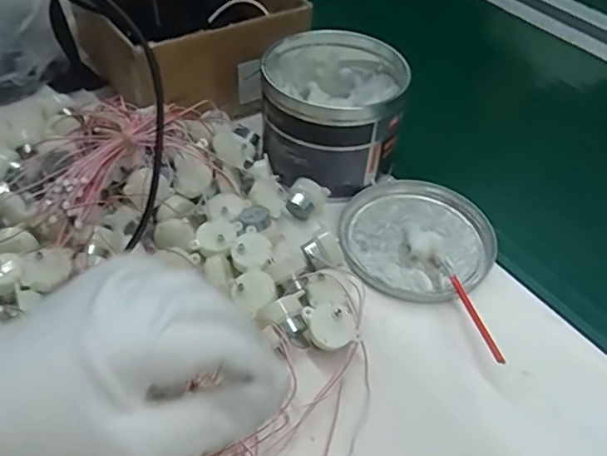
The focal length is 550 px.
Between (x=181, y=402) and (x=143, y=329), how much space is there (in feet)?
0.11

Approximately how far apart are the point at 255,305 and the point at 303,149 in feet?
0.51

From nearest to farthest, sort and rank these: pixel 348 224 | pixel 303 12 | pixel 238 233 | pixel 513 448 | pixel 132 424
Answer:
pixel 132 424
pixel 513 448
pixel 238 233
pixel 348 224
pixel 303 12

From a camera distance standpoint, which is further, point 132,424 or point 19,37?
point 19,37

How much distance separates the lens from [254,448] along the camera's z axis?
1.108 ft

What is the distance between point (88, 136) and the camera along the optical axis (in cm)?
45.6

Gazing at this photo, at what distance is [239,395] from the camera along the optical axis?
0.22 m

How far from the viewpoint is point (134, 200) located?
0.42 metres

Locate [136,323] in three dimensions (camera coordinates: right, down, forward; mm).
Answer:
(-67, 38, 221)

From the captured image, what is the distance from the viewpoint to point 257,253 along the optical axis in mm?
424

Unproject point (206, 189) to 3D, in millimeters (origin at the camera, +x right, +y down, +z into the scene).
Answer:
(-81, -32, 460)

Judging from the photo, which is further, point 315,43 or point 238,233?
point 315,43

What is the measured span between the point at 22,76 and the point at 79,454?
479mm

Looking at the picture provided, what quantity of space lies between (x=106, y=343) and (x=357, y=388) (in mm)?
207

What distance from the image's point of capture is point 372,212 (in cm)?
49.5

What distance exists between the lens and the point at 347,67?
0.54 metres

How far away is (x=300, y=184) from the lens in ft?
1.57

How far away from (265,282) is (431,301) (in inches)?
5.23

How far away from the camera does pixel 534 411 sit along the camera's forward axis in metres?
0.37

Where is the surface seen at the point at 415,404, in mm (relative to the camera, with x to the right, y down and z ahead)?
(76, 120, 372)

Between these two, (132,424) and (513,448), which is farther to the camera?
(513,448)

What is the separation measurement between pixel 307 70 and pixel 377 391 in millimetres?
318

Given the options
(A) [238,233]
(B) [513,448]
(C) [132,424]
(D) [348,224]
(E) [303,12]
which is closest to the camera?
(C) [132,424]
